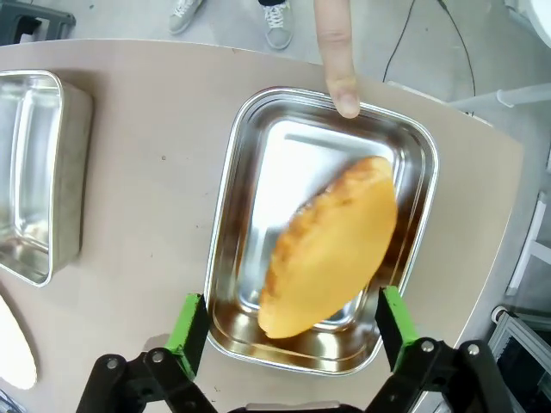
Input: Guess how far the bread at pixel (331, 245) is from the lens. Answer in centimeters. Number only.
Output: 17.7
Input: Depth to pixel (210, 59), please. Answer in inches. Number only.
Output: 8.5
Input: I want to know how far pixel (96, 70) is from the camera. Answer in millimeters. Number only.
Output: 224
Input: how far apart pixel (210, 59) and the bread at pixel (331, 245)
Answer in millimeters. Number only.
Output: 165
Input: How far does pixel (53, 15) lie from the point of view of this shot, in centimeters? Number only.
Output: 89.1
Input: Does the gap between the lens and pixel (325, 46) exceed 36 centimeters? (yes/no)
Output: No
